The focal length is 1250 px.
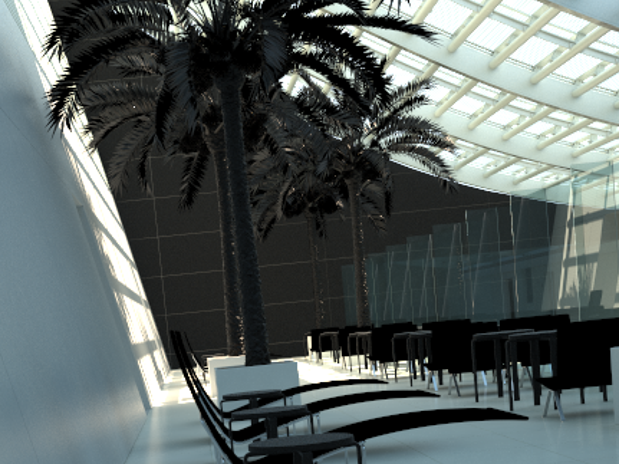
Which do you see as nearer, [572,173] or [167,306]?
[572,173]

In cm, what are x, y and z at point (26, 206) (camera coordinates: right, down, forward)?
(-232, -21, 1036)

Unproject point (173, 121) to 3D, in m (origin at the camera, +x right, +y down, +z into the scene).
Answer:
(-2.11, -1.66, 19.90)

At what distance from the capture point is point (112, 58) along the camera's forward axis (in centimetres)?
1642

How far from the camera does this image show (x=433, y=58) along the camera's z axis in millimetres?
28481

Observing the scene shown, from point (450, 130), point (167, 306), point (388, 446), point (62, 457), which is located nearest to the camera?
point (62, 457)

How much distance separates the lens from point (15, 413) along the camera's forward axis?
6.03 m

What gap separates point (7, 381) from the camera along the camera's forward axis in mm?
6160

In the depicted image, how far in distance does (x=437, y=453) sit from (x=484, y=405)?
4.28 metres

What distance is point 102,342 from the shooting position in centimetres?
1367

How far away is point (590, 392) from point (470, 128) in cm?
2075

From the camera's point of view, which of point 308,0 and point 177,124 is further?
point 177,124

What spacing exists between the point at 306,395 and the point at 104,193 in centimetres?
1458

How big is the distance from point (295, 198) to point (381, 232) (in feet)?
8.83

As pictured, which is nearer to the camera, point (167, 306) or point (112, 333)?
point (112, 333)

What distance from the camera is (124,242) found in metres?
35.5

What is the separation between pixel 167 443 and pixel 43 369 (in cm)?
537

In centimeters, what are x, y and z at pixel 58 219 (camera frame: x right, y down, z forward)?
(-266, -14, 1337)

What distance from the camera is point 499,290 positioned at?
2125 cm

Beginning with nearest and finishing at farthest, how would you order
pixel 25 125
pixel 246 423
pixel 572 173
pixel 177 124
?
1. pixel 25 125
2. pixel 246 423
3. pixel 572 173
4. pixel 177 124

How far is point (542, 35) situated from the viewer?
25712 mm

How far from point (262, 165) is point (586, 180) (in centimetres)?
1392

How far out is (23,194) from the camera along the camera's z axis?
1046 centimetres
